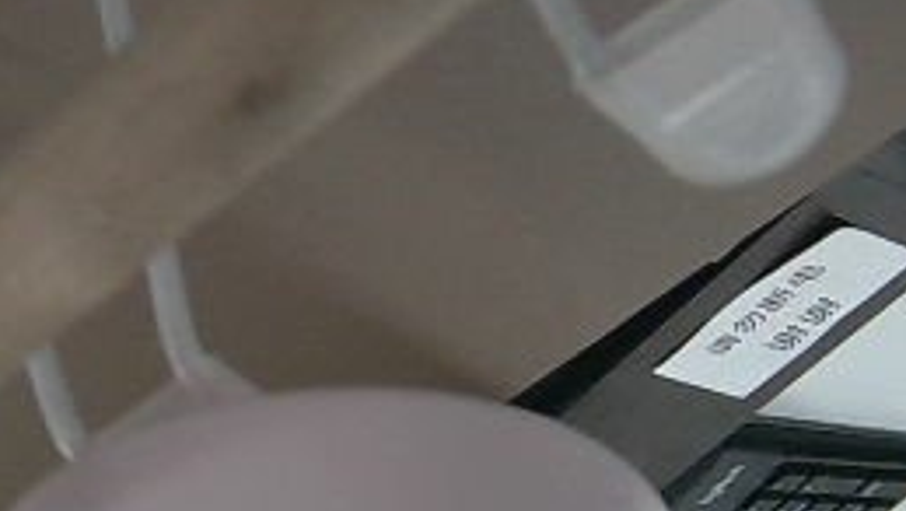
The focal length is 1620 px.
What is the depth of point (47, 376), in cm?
17.9
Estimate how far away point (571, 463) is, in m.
0.12
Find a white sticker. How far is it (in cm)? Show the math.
Position in the image: (799, 302)
Opposite edges: (694, 383), (887, 238)
Apparent span = √((887 - 694)² + (383 - 238)²) = 241 px
True span ≈ 7.9 cm
Depth = focal length × true span / apparent span = 1620 × 7.9 / 241 = 53.1 cm
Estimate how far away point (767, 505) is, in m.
0.75
